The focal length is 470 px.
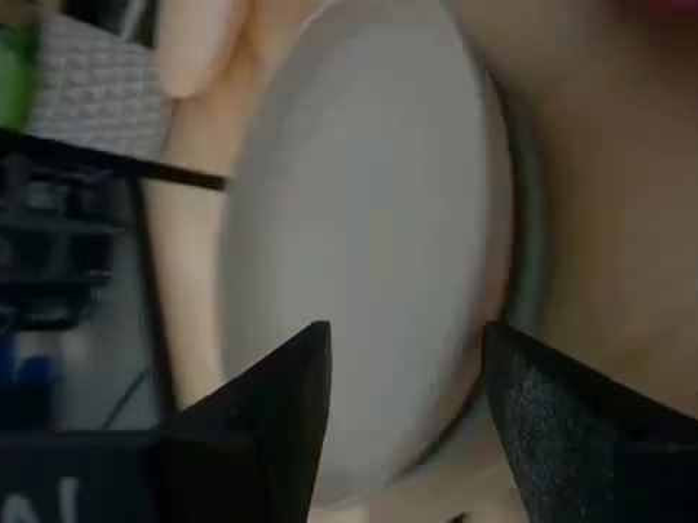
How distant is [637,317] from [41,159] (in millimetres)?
250

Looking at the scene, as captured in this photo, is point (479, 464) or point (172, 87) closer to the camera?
point (479, 464)

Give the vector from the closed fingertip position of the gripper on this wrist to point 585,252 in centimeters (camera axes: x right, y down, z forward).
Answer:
(5.0, -2.3, 1.9)

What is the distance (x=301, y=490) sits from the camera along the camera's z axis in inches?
3.06

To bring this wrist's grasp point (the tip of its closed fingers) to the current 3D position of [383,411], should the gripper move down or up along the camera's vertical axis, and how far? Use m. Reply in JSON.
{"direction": "down", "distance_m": 0.036}

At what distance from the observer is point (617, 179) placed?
0.405 feet

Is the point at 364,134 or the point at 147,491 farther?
the point at 364,134

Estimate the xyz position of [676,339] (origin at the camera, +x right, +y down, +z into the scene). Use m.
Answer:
(0.080, 0.019, 0.110)

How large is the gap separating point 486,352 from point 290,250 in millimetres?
159

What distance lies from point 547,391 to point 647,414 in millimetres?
15

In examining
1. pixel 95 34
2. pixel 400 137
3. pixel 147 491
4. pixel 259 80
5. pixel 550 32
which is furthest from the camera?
pixel 95 34

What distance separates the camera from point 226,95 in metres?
0.429

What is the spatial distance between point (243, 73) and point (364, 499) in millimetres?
355

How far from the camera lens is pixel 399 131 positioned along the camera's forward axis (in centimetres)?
18.9

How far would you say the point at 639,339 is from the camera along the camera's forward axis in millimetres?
116

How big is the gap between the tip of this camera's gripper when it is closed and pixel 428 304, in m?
0.059

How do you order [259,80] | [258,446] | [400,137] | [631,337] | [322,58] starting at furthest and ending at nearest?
[259,80], [322,58], [400,137], [631,337], [258,446]

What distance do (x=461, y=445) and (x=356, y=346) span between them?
0.199 ft

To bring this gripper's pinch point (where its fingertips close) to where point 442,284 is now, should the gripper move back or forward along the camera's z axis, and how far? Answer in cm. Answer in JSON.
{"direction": "forward", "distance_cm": 5.3}

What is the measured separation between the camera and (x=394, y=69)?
191mm

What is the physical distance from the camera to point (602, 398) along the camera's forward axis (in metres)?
0.067

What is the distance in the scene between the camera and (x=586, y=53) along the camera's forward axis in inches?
5.26

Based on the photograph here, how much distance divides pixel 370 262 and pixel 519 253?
70mm

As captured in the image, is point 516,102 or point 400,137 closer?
point 516,102

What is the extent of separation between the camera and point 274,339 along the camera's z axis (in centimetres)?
24.2

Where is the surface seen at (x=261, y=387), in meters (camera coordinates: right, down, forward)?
(-0.013, 0.019, 0.073)

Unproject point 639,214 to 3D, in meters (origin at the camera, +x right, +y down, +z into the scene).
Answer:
(0.076, -0.012, 0.119)
